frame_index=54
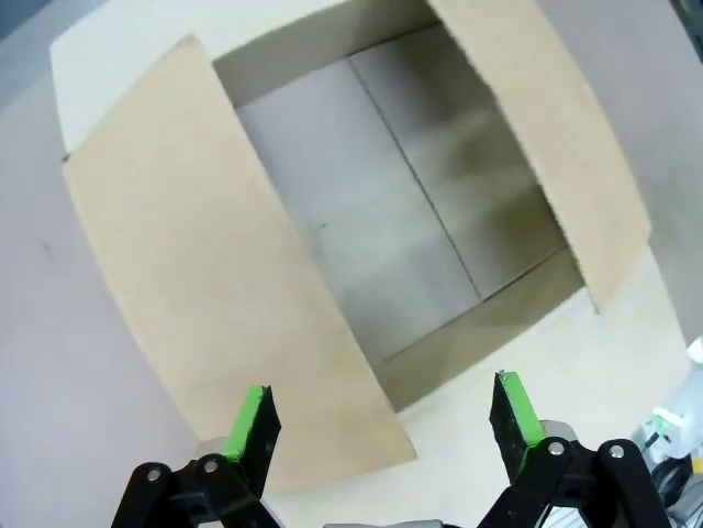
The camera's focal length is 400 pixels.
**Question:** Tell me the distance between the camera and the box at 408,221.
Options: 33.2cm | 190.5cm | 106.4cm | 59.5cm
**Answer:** 33.2cm

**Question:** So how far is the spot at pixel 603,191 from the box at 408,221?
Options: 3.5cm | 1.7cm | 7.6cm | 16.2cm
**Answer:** 16.2cm

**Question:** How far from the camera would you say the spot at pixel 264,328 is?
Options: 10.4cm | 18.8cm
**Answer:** 18.8cm

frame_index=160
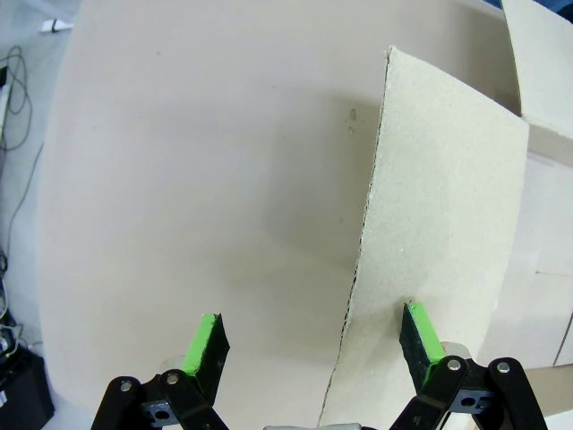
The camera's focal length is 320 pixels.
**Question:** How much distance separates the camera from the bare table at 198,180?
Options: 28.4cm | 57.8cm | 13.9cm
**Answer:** 28.4cm

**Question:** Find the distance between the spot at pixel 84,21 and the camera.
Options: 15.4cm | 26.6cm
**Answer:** 26.6cm

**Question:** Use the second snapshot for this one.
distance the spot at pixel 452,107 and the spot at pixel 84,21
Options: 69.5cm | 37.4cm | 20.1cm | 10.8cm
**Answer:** 37.4cm

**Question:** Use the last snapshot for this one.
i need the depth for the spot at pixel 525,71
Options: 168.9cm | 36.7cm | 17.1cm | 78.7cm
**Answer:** 17.1cm

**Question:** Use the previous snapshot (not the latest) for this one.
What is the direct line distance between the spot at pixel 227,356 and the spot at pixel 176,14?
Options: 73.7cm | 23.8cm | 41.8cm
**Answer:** 23.8cm

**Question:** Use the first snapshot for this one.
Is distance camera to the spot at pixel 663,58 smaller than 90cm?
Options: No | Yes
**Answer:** Yes

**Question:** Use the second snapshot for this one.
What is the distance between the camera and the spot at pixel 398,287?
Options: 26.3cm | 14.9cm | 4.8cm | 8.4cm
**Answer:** 14.9cm

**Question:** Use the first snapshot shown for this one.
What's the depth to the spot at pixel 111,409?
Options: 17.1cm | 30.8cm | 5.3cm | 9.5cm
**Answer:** 30.8cm

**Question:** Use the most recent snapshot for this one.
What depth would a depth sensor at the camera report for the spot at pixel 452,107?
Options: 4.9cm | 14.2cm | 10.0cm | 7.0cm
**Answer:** 14.2cm

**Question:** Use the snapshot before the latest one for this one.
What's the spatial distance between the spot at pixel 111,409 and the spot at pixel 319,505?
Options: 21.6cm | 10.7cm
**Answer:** 21.6cm

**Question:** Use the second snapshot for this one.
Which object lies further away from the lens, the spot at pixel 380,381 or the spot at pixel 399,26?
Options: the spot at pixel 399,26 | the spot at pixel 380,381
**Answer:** the spot at pixel 399,26

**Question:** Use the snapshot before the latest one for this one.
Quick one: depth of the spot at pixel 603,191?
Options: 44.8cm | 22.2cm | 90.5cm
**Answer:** 22.2cm

